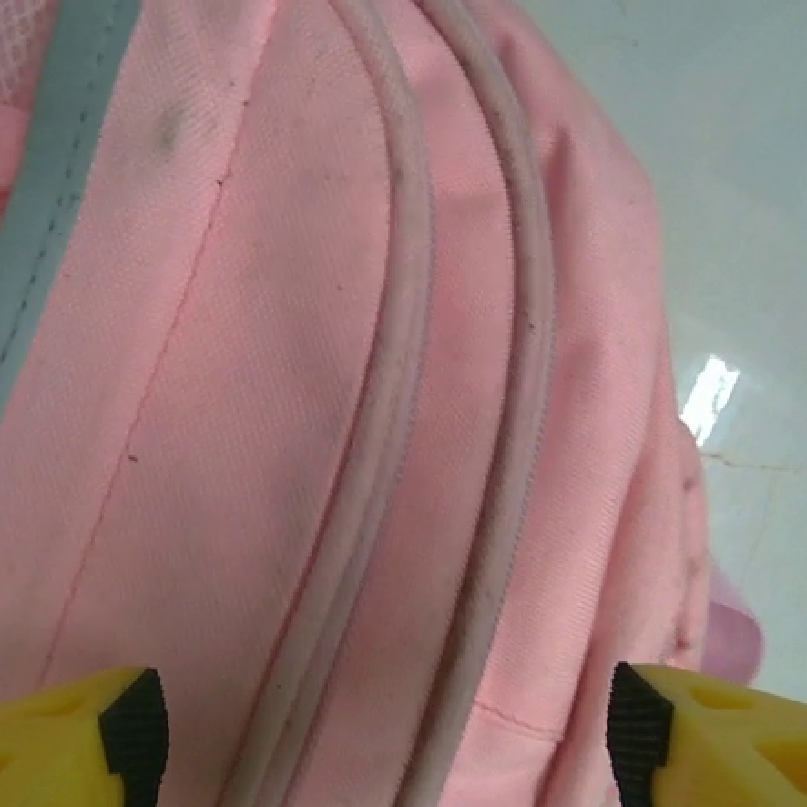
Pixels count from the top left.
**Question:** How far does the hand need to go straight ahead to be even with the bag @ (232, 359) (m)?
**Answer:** 0.037 m along the approach axis.

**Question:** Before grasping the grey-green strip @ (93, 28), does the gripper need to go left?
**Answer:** Yes.

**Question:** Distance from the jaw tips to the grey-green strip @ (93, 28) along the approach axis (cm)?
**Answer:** About 4.3 cm, forward only.

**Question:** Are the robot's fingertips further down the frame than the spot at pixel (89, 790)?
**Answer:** No.

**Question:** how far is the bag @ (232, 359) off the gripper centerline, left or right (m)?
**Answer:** From here, 0.024 m left.

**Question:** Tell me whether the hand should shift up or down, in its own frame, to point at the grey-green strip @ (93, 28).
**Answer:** It's up.

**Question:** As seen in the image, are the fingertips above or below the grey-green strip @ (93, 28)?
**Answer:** In the image, the fingertips are below the grey-green strip @ (93, 28).

